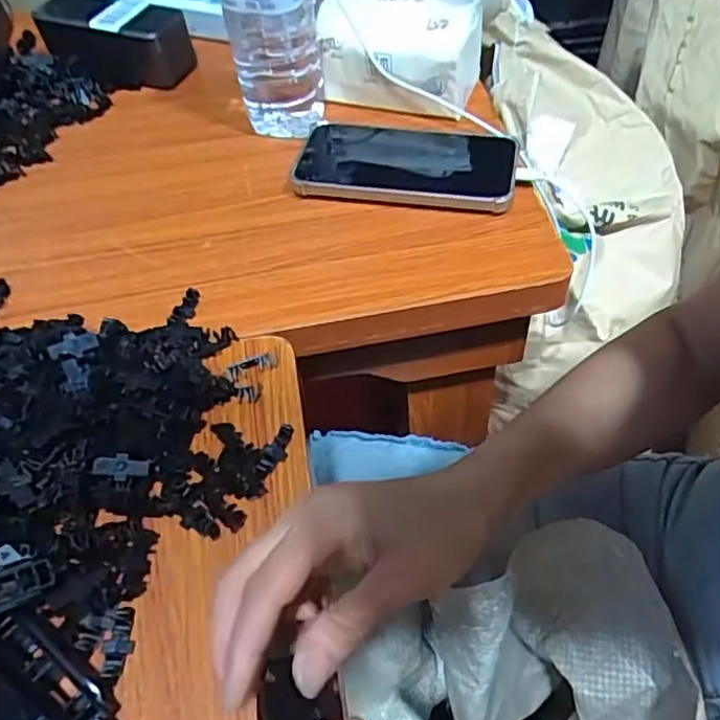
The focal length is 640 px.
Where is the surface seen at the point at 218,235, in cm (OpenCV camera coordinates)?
(-10.1, -8.9, 48.1)

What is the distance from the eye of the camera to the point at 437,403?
22.77 inches

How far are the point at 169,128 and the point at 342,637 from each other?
0.475 metres

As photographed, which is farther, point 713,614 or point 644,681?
point 644,681

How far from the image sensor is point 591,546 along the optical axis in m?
0.367

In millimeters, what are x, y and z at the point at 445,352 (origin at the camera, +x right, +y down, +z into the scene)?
(70, -5, 508)

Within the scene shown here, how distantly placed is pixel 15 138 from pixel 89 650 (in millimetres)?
435

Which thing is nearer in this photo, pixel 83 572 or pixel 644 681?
pixel 83 572

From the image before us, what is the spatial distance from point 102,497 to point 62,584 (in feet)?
0.154

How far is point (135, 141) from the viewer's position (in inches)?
22.24

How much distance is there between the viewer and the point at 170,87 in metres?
0.602

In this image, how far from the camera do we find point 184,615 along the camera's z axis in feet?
1.041

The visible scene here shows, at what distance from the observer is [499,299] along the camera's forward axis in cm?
43.4

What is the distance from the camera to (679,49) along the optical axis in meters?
0.884

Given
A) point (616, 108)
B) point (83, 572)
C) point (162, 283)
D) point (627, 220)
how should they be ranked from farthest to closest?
point (616, 108), point (627, 220), point (162, 283), point (83, 572)

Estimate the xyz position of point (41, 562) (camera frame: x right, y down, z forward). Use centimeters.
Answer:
(-14.8, 9.6, 31.0)

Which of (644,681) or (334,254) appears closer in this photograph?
(644,681)

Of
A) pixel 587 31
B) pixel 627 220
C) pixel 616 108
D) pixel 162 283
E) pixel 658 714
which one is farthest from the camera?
pixel 587 31

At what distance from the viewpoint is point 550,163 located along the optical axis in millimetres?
678

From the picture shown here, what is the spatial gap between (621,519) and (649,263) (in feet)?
1.096

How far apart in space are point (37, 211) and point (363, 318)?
274 mm

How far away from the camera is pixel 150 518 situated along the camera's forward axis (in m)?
0.345

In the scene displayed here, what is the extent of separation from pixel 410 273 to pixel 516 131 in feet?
0.621
